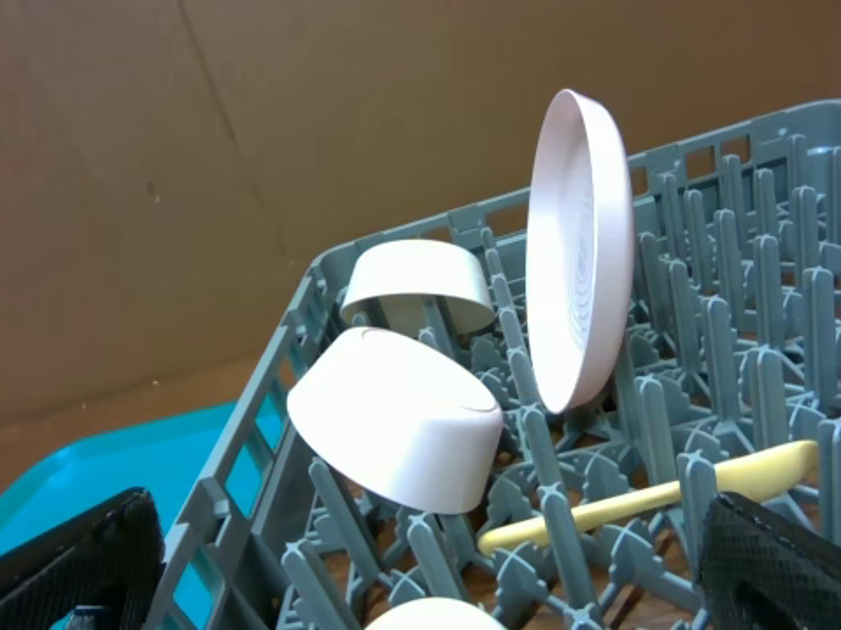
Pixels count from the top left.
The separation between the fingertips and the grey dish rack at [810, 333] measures 30.6 centimetres.
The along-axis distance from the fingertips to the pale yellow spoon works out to 10.8 centimetres.
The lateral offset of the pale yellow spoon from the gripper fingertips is 13.1 centimetres to the right.
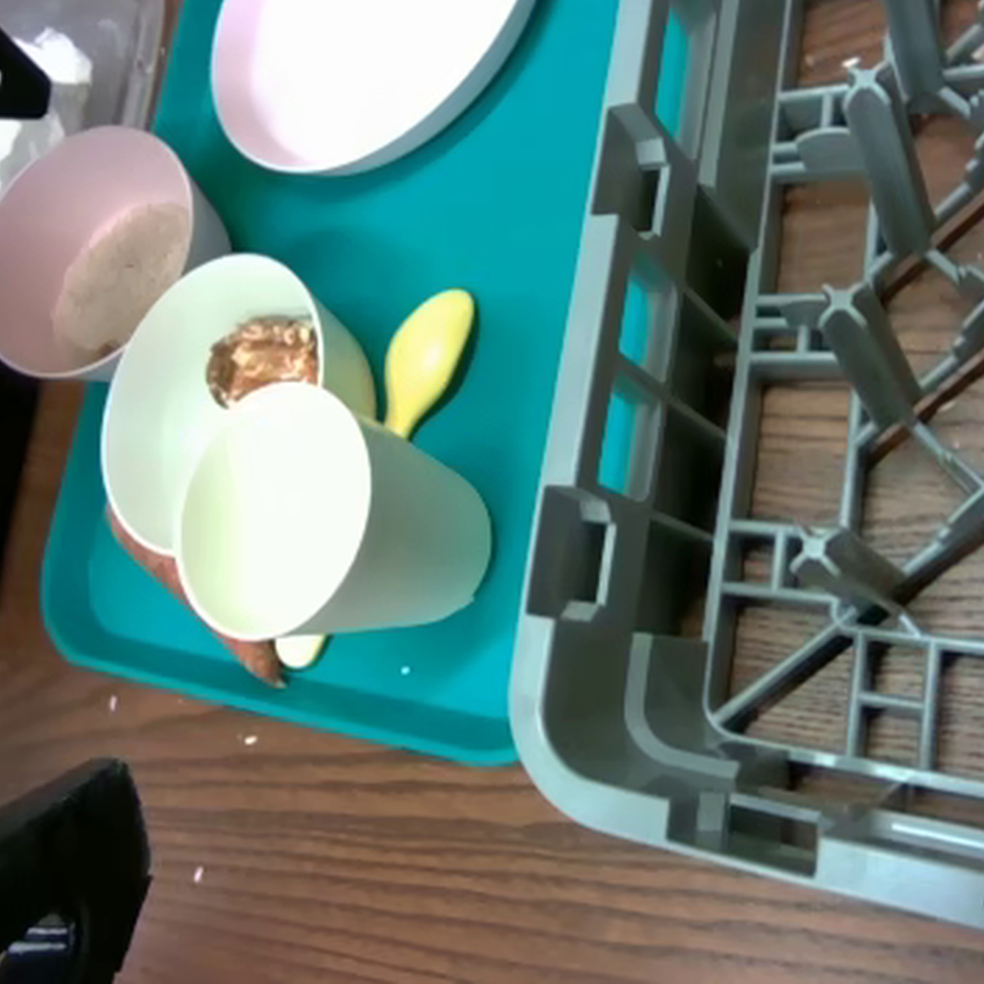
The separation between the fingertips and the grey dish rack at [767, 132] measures 25.4 centimetres.
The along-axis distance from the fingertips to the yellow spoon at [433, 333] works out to 26.5 centimetres.
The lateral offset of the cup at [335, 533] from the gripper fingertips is 6.8 centimetres to the left.
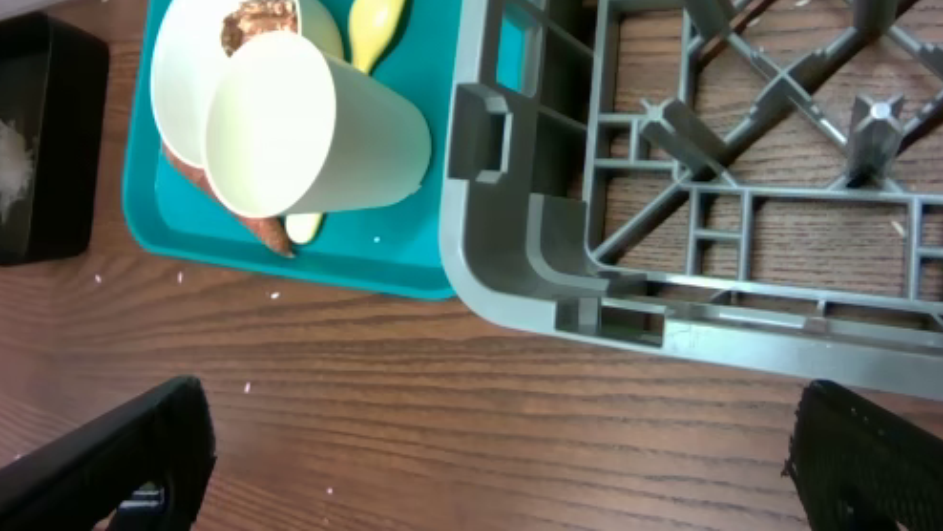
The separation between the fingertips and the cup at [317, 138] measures 17.0 centimetres.
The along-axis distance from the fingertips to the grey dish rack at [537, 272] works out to 10.9 centimetres.
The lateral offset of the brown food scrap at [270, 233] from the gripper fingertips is 13.0 centimetres to the left.
